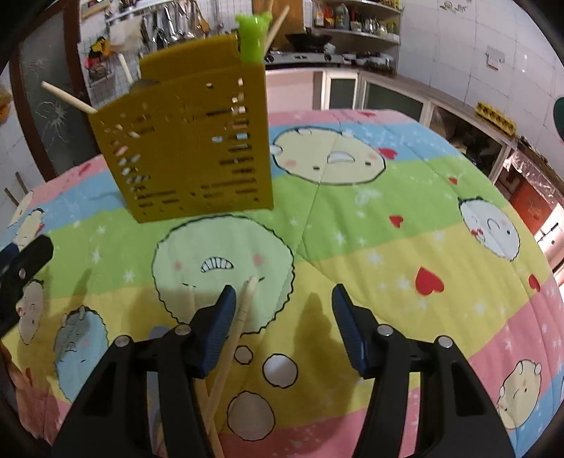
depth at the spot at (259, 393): 103 millimetres
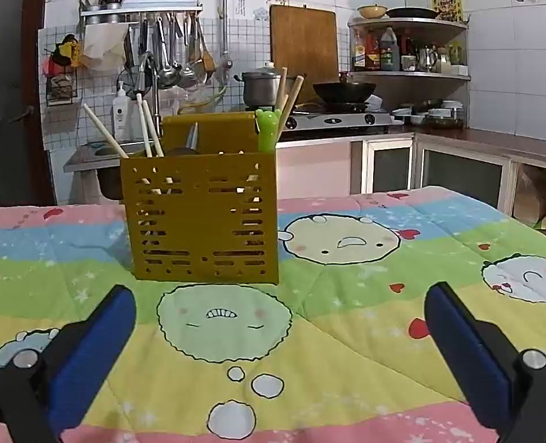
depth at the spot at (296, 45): 1780 millimetres
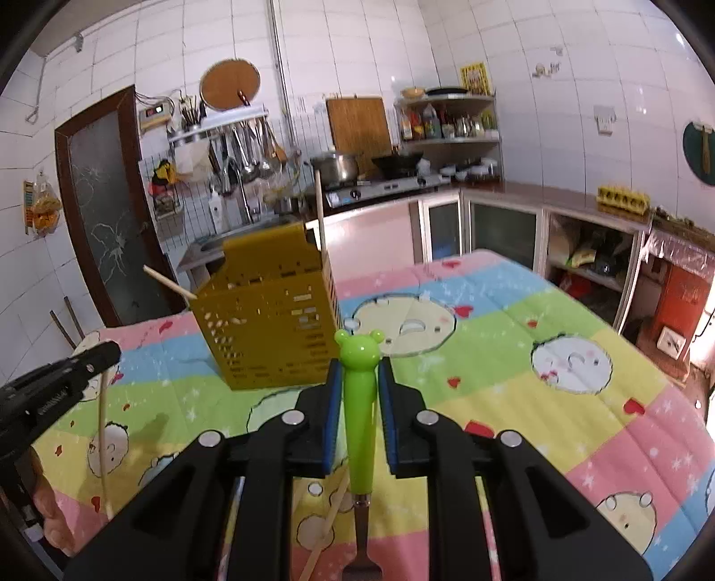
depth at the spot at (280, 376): 295 millimetres
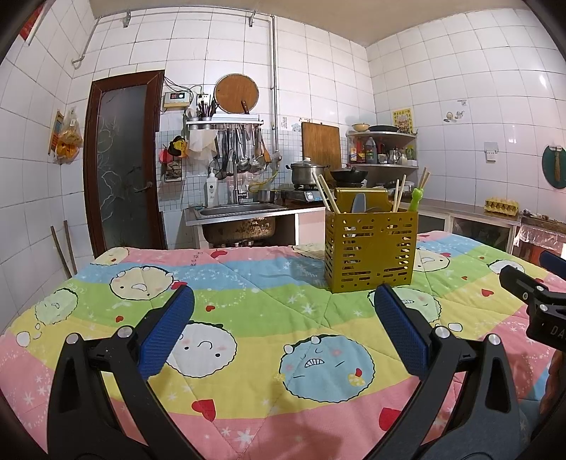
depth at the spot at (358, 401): 134 millimetres
